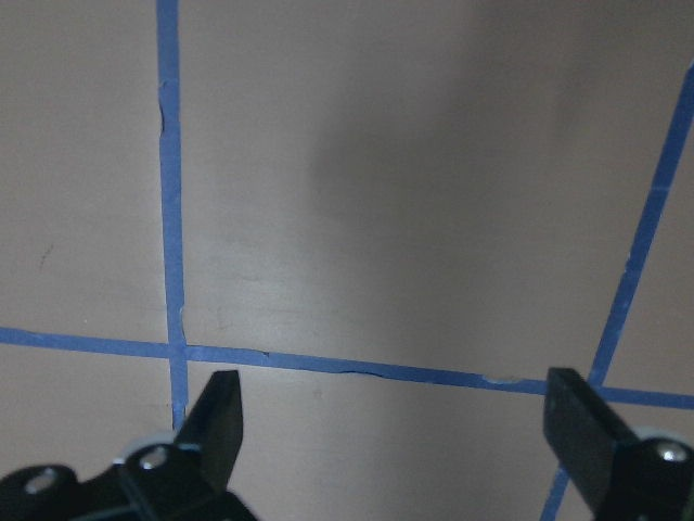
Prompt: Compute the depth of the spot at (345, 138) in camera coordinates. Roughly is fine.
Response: 25cm

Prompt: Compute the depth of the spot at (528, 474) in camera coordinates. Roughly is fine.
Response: 32cm

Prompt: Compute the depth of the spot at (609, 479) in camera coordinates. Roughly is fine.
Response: 11cm

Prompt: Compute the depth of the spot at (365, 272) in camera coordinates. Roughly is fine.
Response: 27cm

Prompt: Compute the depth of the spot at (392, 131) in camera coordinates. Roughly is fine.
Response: 24cm

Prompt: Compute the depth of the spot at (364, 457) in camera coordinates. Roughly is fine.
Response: 32cm

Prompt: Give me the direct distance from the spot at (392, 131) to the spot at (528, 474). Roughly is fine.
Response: 23cm

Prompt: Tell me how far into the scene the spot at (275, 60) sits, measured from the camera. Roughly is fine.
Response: 23cm

